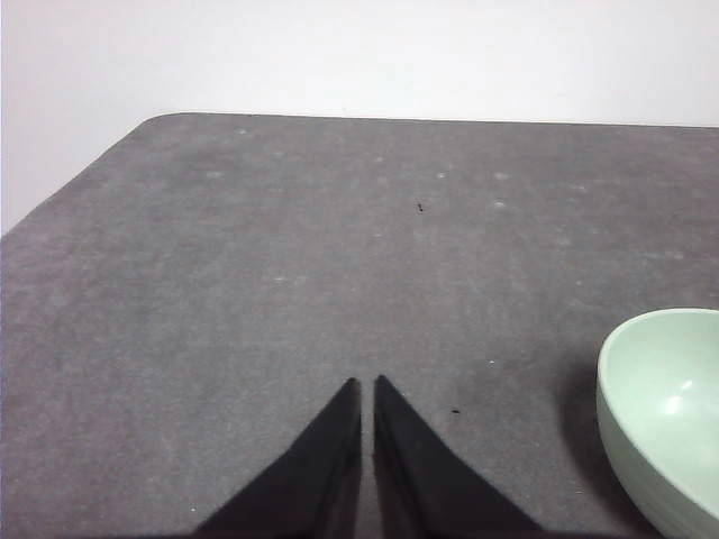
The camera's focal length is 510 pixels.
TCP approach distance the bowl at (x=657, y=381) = 0.119 m
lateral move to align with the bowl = 0.146 m right
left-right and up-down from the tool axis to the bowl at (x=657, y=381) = 0.146 m right and 0.073 m down
